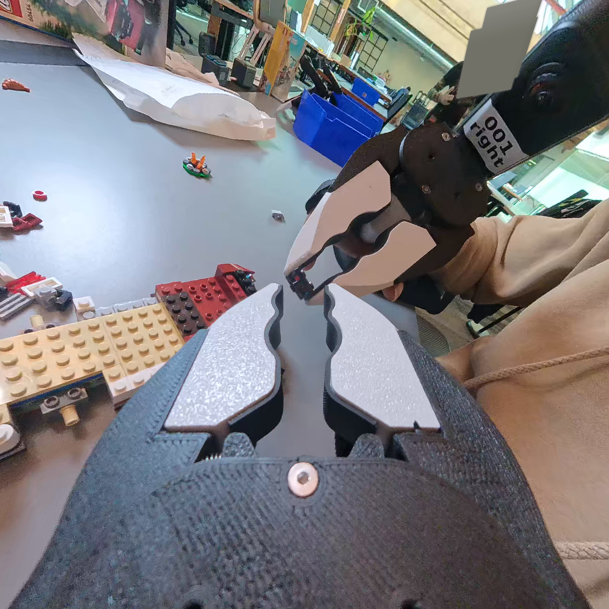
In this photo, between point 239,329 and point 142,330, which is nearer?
point 239,329

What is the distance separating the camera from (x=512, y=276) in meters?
0.32

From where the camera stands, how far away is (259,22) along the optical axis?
825mm

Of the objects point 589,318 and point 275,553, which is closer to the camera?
point 275,553

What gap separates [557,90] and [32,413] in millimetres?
281

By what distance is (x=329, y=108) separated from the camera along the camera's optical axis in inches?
31.14

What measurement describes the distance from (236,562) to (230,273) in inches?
6.57

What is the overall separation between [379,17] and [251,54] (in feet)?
19.74

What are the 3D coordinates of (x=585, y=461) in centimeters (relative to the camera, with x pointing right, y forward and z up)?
(16.7, 15.2, -9.3)

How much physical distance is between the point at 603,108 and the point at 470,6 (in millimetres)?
6986

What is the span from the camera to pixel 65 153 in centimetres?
23.6

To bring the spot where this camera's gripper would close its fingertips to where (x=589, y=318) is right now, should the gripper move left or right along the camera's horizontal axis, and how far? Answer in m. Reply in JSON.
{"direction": "right", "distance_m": 0.221}

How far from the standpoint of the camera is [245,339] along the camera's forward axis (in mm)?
90

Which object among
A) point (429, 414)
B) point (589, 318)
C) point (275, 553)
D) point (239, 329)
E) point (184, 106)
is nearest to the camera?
point (275, 553)

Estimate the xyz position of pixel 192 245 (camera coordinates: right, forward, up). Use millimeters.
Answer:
(-105, 238, 55)

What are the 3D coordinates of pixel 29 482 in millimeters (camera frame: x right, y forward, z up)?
(-117, 108, -75)

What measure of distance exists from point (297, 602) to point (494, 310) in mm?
1227

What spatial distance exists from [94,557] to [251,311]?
0.244ft

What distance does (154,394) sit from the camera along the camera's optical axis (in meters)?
0.07

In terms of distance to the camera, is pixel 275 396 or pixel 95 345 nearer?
pixel 275 396

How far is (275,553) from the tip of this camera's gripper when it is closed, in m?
0.11

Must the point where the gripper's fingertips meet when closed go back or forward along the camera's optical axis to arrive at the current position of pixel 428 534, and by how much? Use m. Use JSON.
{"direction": "back", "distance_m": 0.101}

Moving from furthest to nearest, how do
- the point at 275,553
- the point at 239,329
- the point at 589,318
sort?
the point at 589,318 > the point at 239,329 > the point at 275,553

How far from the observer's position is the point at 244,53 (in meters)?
0.91

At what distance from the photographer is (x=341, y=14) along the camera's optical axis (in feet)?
16.03

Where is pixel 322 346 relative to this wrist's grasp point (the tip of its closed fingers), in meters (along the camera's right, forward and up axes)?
(0.017, 0.090, -0.047)

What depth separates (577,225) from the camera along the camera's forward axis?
0.903 ft
